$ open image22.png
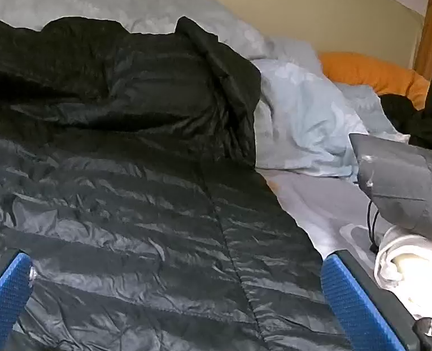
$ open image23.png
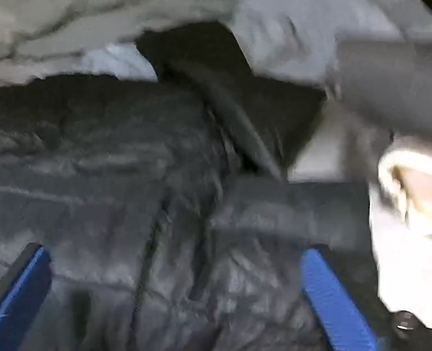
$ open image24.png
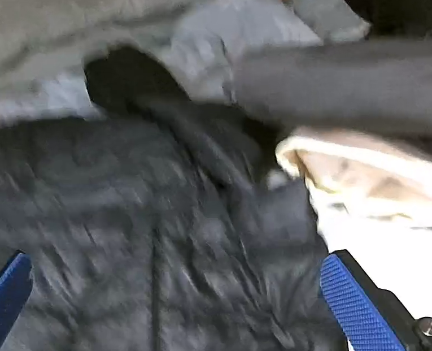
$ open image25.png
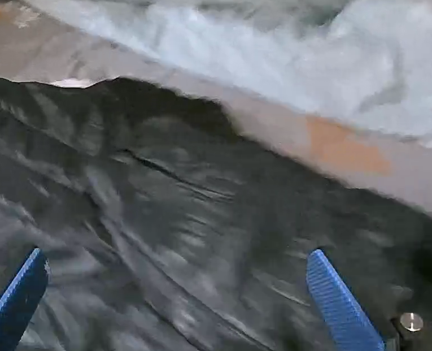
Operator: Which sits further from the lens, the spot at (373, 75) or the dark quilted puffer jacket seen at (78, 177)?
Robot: the spot at (373, 75)
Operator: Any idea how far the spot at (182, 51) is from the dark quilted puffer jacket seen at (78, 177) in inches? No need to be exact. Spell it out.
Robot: eleven inches
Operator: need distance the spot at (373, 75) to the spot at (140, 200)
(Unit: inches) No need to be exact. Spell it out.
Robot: fifteen inches
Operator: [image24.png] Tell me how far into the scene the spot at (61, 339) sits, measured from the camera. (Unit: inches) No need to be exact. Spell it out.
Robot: six inches
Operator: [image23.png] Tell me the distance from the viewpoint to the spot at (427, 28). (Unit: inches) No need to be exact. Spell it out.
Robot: twenty inches
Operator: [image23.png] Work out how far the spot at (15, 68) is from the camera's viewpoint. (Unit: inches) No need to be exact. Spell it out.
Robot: twenty-three inches
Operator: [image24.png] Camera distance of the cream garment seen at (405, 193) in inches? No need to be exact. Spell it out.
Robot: eleven inches
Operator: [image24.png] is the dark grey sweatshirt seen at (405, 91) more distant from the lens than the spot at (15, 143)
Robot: no
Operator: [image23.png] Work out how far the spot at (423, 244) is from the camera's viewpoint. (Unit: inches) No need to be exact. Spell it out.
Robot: nine inches
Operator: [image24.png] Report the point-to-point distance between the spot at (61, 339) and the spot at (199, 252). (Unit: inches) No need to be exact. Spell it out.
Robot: four inches
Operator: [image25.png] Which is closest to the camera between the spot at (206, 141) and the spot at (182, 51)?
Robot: the spot at (206, 141)
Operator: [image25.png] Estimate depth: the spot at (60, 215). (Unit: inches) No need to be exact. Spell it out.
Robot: eight inches
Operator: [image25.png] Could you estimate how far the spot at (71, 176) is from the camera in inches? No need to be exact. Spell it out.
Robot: nine inches
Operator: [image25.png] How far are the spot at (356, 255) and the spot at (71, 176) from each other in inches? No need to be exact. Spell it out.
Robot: eight inches
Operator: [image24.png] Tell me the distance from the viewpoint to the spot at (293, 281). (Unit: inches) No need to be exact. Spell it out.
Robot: seven inches
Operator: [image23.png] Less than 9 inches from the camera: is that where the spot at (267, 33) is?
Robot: no
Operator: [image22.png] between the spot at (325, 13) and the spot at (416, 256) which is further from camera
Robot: the spot at (325, 13)
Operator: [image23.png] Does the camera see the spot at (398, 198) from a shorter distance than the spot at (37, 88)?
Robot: yes
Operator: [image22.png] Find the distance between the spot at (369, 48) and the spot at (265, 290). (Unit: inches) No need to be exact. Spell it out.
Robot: forty-five inches
